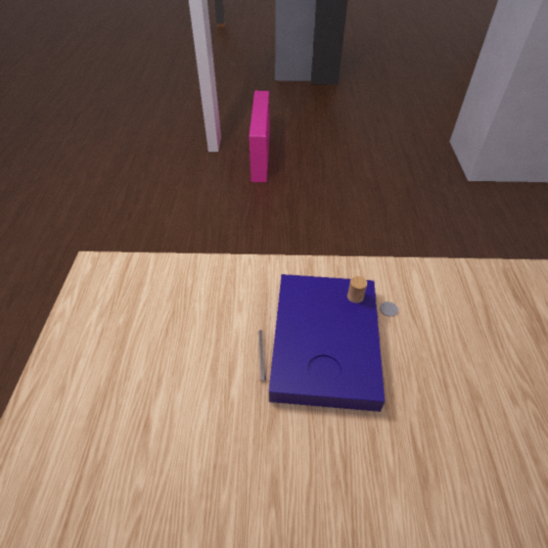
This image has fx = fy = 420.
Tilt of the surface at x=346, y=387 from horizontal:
0°
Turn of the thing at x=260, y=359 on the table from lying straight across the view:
87°
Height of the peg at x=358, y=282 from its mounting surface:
3 cm
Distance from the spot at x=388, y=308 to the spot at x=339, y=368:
14 cm
